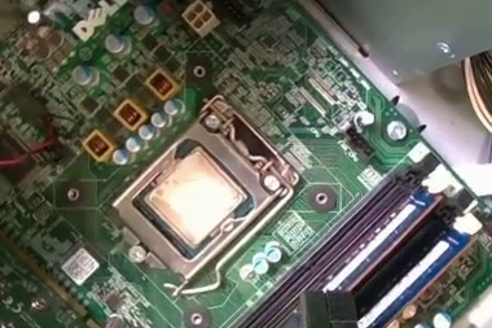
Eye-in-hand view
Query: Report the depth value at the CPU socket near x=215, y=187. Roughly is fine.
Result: about 8 in
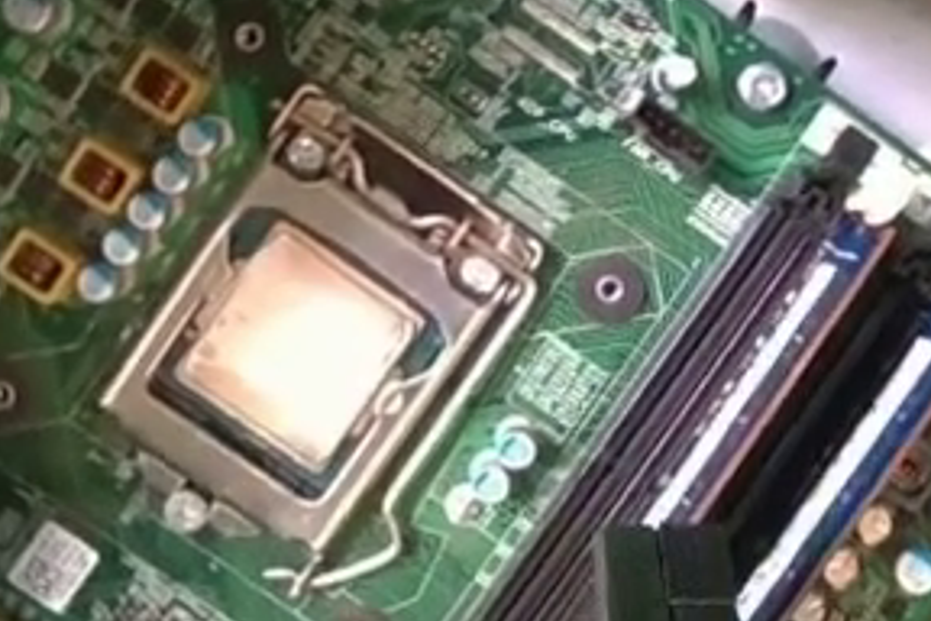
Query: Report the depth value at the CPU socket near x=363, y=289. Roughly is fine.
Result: about 8 in
